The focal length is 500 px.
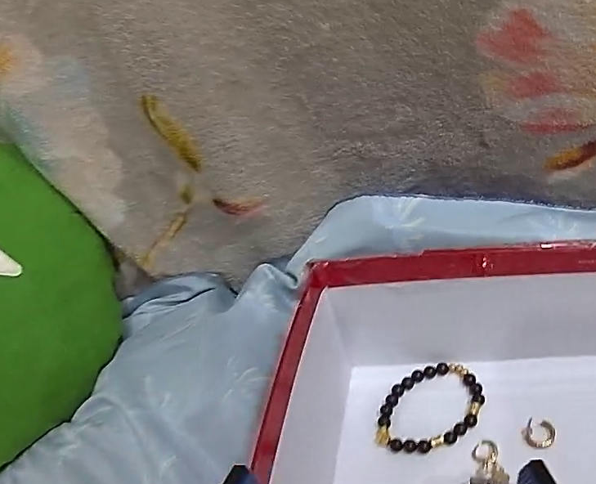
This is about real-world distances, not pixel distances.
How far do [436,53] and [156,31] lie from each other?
178mm

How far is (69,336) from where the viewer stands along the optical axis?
38.4cm

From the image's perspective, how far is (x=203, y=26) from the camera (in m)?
0.30

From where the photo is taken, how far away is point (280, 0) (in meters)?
0.28

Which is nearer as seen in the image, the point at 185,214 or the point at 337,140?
the point at 337,140

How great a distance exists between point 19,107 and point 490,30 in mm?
344

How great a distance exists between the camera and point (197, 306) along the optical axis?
0.43 m

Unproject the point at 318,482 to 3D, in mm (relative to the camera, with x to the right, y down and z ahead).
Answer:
(8, 124, 241)

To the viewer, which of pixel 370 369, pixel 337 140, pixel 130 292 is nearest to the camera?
pixel 370 369

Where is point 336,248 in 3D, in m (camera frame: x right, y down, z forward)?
(0.027, 0.005, 0.359)

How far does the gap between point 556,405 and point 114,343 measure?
35.6 cm

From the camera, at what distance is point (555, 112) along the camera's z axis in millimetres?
297

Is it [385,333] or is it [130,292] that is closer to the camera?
[385,333]

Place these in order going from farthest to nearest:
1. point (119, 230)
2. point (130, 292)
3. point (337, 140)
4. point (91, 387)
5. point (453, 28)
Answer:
point (130, 292)
point (119, 230)
point (91, 387)
point (337, 140)
point (453, 28)

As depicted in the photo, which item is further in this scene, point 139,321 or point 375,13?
point 139,321

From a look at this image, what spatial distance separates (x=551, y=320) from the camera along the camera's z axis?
265 millimetres

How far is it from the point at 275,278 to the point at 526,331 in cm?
19.8

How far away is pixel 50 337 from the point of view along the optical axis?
371 millimetres

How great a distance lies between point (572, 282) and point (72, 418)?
390 mm

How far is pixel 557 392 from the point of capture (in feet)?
0.86

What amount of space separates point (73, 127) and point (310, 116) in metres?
0.19

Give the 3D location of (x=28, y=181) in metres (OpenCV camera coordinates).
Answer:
(-0.237, -0.062, 0.396)

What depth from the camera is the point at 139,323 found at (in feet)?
1.45
